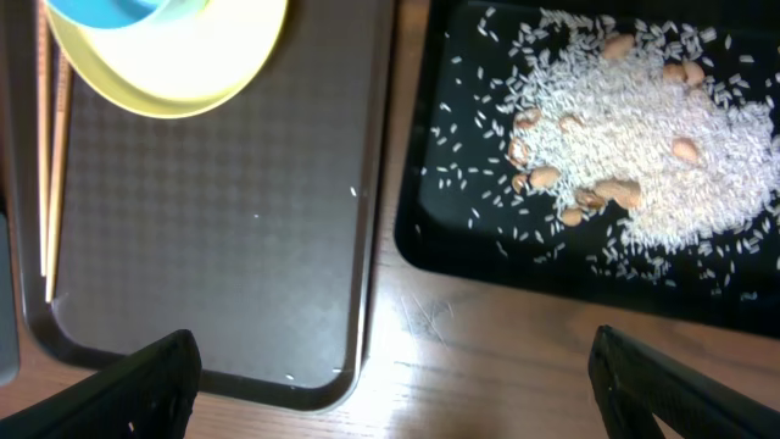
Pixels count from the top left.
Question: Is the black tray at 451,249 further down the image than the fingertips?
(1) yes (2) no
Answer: (2)

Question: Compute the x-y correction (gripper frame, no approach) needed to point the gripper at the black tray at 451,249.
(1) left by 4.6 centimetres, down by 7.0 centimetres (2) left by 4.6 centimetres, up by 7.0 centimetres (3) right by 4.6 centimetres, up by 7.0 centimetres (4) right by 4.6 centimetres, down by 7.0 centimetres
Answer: (4)

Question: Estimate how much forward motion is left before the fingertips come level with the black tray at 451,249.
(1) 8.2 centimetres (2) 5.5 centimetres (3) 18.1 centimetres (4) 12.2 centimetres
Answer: (3)

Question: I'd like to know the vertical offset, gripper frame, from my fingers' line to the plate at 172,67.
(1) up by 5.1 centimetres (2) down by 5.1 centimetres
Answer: (1)

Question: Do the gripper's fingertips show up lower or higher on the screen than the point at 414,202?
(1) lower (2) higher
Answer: (1)

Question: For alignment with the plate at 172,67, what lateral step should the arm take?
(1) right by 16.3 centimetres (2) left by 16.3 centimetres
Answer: (2)

